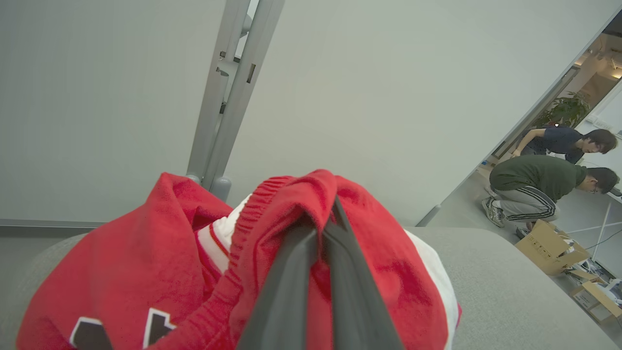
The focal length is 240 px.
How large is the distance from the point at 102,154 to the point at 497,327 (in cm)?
71.5

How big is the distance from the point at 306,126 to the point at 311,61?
0.137 meters

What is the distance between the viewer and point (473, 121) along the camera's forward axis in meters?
0.718

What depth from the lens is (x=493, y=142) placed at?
0.825m

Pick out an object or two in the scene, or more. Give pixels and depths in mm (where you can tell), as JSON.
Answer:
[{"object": "clothing", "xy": [121, 271]}, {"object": "grey post", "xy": [233, 99], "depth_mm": 444}, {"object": "seat", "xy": [510, 292], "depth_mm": 433}]

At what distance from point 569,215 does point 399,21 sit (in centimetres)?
317.5

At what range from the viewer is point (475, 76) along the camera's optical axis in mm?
599

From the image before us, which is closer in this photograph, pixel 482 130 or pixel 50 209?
pixel 50 209

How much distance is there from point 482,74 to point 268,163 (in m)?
0.595

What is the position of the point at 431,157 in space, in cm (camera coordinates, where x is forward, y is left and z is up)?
(75.6, -38.9, 5.4)

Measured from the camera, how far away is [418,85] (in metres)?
0.562

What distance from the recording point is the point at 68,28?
0.302m

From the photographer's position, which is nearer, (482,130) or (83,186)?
(83,186)

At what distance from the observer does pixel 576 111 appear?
7.929 ft

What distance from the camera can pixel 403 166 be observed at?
2.420ft

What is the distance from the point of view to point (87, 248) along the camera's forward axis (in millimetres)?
178

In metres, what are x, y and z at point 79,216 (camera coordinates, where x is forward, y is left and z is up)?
(0.475, 0.475, -0.086)

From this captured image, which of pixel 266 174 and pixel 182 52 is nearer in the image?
pixel 182 52
